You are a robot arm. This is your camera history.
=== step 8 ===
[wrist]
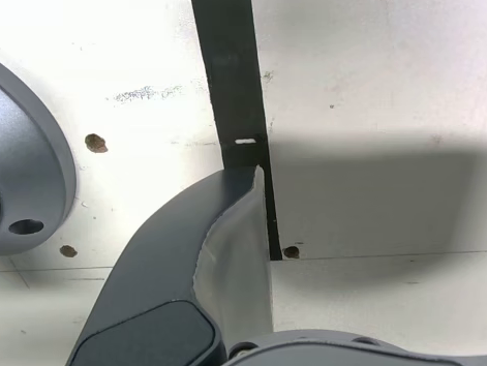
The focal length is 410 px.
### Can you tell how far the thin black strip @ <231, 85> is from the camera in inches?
About 6.1 inches

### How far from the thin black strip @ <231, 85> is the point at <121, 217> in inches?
About 3.4 inches

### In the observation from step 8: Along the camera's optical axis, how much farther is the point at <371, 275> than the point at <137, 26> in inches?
About 2.4 inches

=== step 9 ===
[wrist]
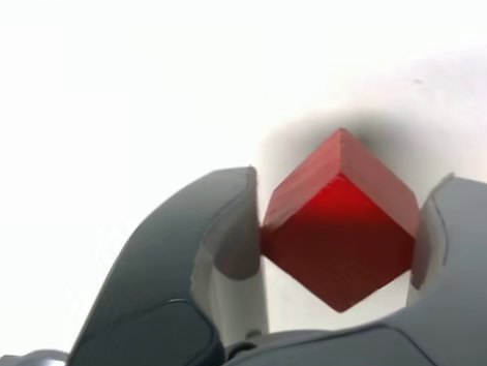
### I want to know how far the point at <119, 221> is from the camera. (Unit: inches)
About 12.9 inches

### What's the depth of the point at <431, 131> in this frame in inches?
About 10.4 inches

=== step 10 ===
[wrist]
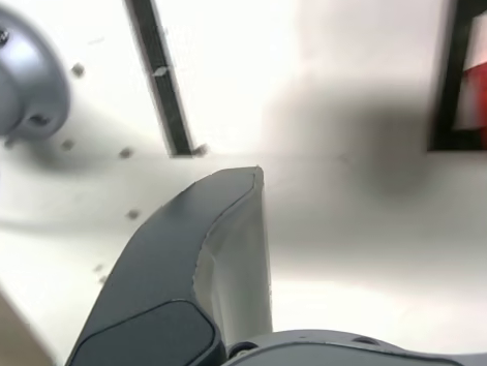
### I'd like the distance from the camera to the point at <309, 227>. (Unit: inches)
About 13.3 inches

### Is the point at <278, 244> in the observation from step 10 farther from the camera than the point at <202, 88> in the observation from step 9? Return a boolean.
True

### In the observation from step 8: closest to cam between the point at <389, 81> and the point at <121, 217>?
The point at <389, 81>

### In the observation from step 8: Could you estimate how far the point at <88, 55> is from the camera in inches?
About 6.0 inches

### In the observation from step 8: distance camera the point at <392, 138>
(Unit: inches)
About 6.4 inches

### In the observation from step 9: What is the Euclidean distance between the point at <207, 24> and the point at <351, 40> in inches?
About 3.6 inches

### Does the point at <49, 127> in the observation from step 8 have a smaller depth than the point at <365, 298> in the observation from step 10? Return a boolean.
True

